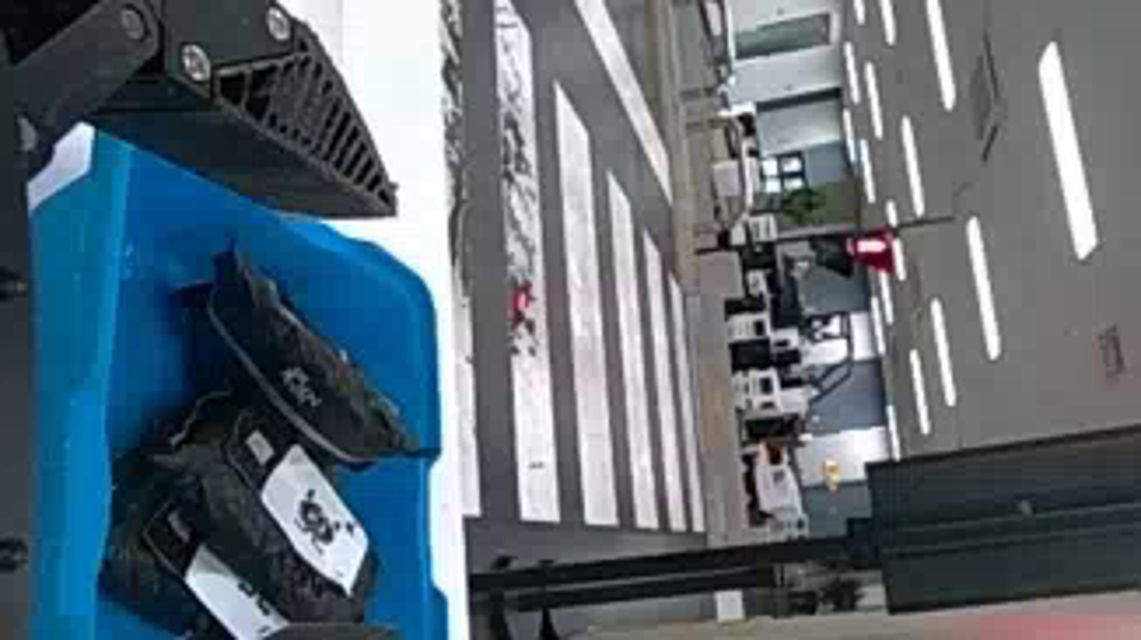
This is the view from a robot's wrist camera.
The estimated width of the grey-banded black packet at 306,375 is 4.4 cm.
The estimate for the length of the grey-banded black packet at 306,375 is 11.7 cm.
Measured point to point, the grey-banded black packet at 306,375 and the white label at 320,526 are 7.5 cm apart.
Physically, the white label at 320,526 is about 6.7 cm in length.
